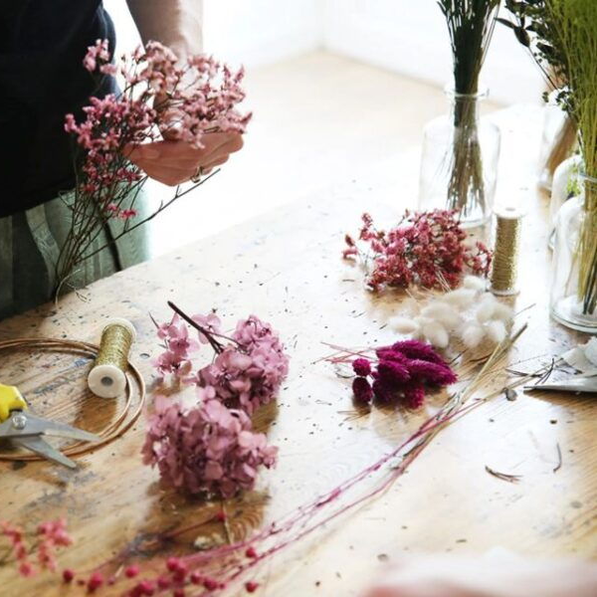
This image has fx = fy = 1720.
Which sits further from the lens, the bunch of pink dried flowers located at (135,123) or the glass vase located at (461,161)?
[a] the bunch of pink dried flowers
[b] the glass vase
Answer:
b
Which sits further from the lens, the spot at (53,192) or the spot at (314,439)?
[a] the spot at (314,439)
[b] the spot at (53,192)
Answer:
b
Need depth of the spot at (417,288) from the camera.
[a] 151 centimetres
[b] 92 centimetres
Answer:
a
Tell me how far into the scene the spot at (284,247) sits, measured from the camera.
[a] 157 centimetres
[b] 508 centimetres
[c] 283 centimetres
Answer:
a
